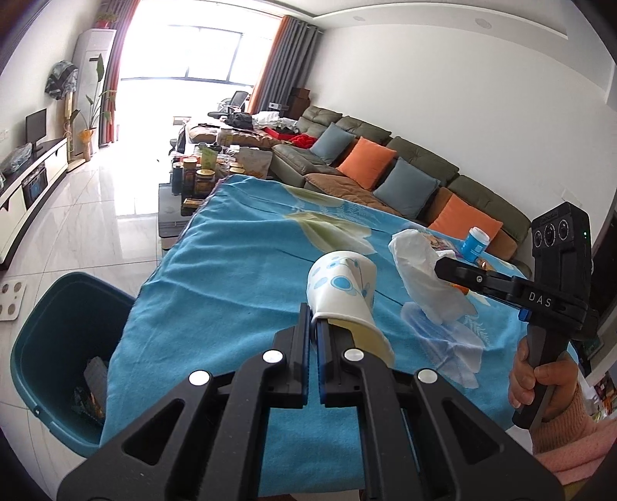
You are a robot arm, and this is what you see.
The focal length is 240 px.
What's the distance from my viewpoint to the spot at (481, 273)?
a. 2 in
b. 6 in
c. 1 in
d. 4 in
b. 6 in
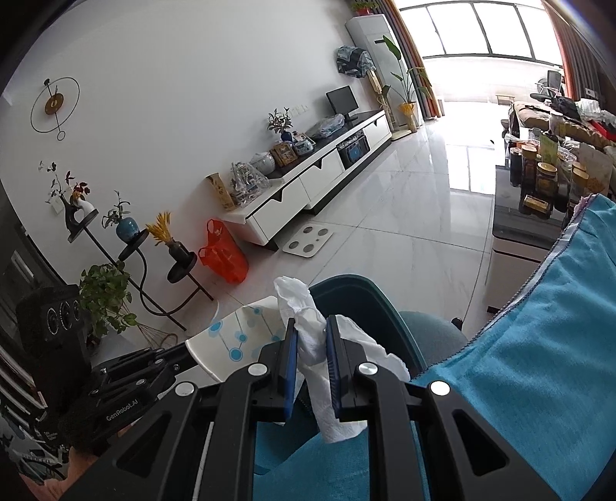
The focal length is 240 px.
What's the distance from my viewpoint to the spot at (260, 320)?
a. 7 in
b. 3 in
a. 7 in
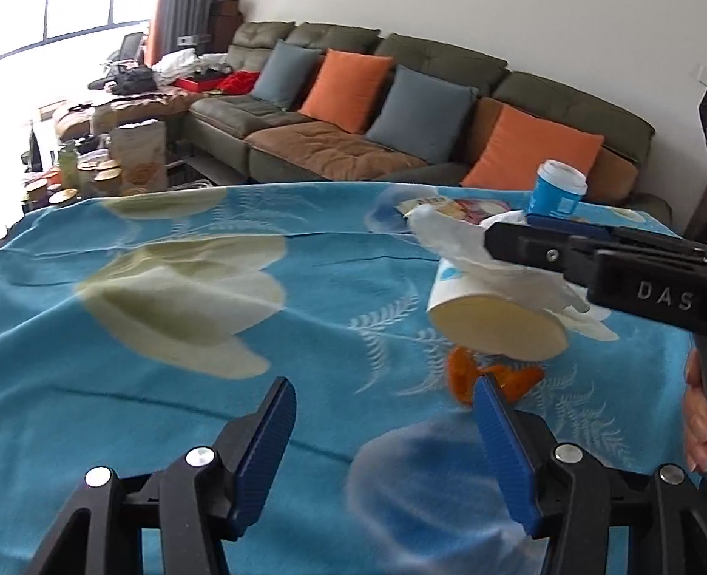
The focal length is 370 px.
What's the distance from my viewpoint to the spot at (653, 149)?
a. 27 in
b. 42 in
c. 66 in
b. 42 in
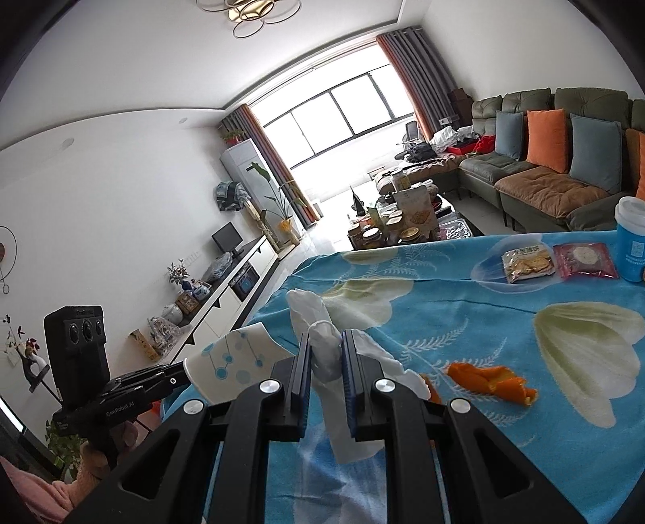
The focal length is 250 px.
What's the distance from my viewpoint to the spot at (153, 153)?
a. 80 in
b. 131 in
a. 80 in
